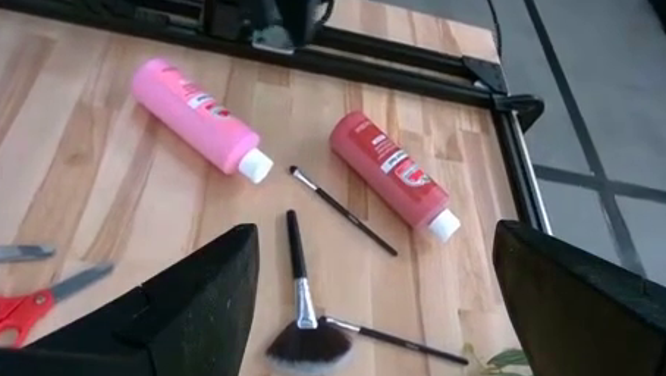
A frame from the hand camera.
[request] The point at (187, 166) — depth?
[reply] Its depth is about 47.2 centimetres.
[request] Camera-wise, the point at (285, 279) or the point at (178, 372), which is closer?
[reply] The point at (178, 372), by the look of it.
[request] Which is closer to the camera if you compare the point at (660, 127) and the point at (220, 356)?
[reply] The point at (220, 356) sits closer.
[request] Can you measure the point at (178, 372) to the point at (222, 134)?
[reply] It comes to 40.1 centimetres.
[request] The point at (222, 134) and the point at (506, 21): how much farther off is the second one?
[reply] Something like 201.6 centimetres.
